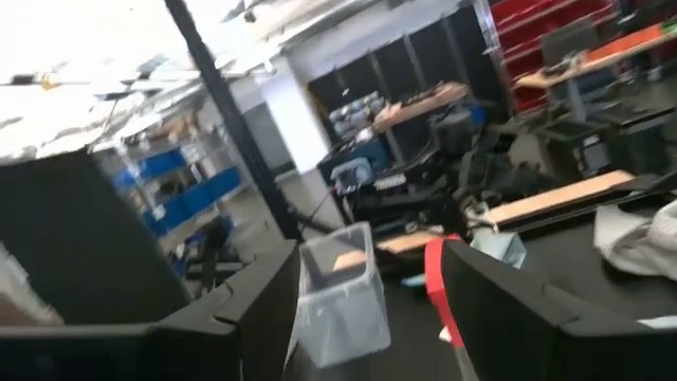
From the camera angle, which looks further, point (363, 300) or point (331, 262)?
point (331, 262)

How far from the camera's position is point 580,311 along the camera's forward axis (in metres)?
0.063

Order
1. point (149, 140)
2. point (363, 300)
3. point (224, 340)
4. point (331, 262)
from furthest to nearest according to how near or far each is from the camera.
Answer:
point (149, 140), point (331, 262), point (363, 300), point (224, 340)

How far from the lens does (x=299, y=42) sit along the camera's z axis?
489.3 cm

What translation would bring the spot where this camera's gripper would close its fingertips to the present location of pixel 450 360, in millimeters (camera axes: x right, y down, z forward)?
(154, 231, 395)

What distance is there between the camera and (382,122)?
2.683 metres

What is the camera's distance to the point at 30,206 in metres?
2.110

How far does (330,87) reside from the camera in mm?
4670

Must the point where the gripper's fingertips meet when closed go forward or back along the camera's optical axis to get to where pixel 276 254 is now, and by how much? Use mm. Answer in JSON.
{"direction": "back", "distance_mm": 20}

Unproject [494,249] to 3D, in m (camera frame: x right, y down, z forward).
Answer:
(0.265, 0.097, 0.582)

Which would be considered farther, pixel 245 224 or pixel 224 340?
pixel 245 224

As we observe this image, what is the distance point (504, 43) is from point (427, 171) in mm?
3968

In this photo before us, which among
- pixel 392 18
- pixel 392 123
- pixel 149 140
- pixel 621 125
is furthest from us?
pixel 392 18

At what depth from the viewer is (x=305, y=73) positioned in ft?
16.497

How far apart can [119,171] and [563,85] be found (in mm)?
4128

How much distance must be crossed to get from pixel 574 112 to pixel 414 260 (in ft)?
8.762

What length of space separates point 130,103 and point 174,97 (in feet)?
1.874

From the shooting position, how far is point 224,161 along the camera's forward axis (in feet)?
14.976

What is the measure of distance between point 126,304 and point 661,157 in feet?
11.438

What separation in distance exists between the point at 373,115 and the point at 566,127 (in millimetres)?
1401

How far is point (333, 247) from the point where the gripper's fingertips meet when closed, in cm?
67.2

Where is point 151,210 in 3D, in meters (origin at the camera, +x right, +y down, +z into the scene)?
(-1.909, 0.180, 3.451)

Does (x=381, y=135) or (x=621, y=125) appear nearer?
(x=621, y=125)

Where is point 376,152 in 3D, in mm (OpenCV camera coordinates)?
(281, -304, 2641)

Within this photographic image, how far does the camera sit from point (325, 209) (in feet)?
14.545

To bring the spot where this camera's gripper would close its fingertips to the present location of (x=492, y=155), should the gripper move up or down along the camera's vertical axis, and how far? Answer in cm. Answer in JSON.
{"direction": "up", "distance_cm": 8.3}

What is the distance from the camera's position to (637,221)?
19.89 inches
